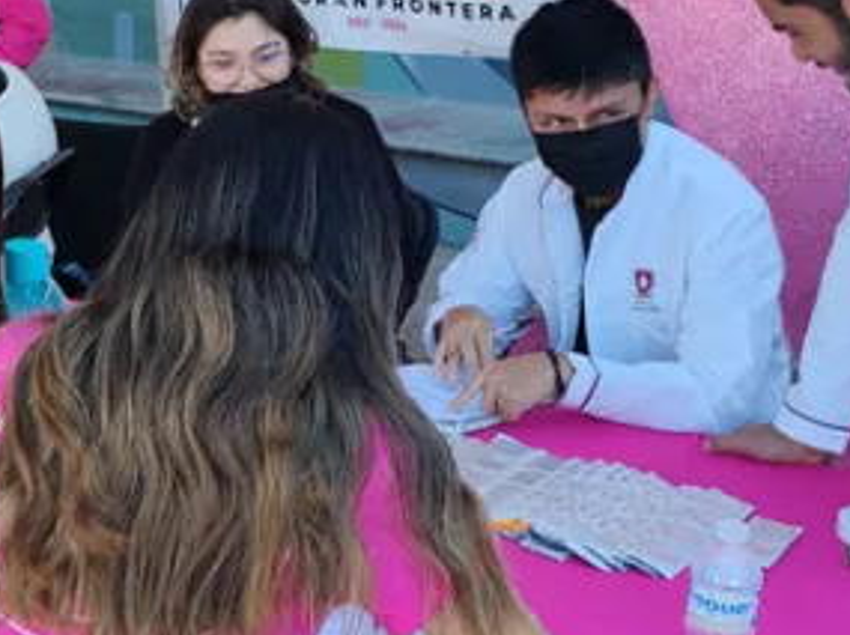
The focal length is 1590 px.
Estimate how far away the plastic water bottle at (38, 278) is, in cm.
251.2
